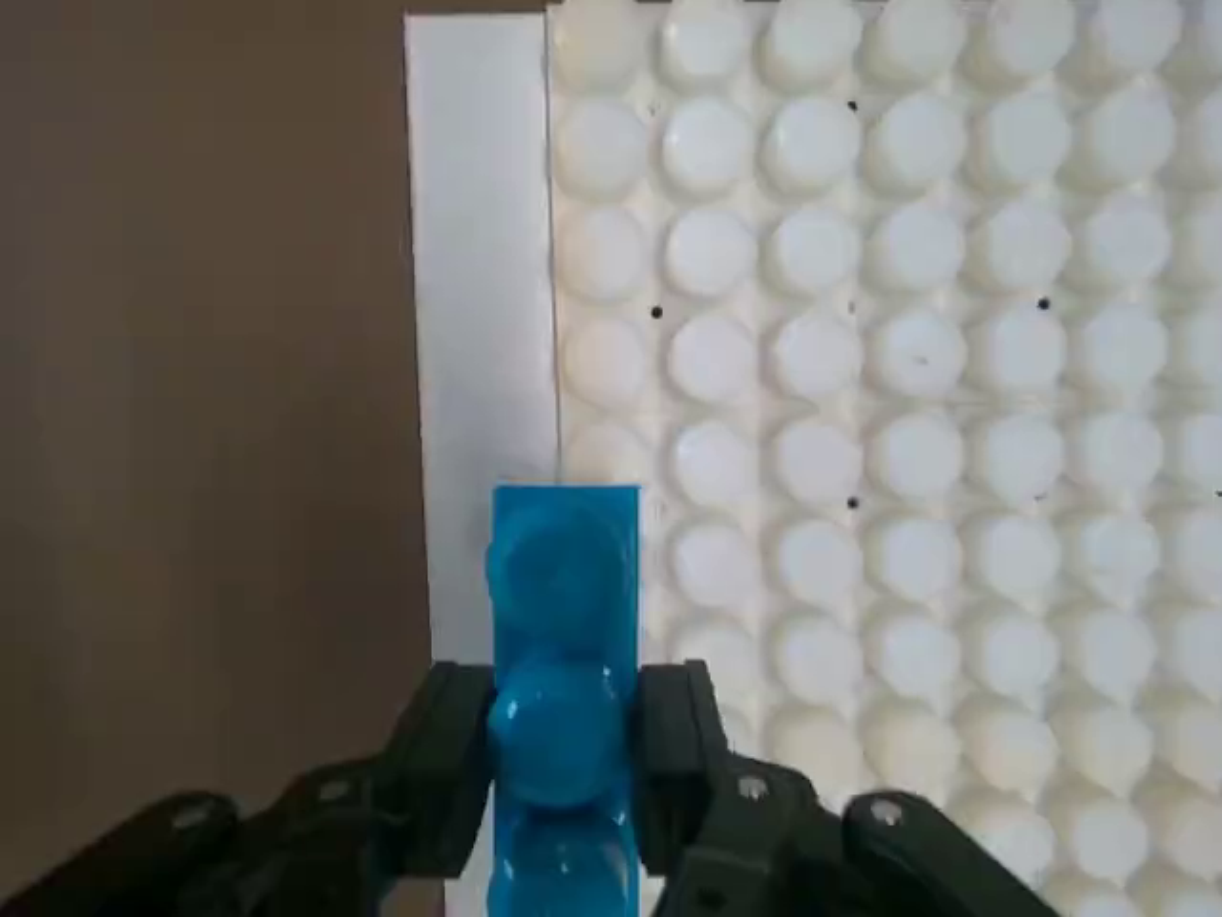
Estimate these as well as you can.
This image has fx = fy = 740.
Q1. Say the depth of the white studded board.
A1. The depth of the white studded board is 21.9 centimeters.

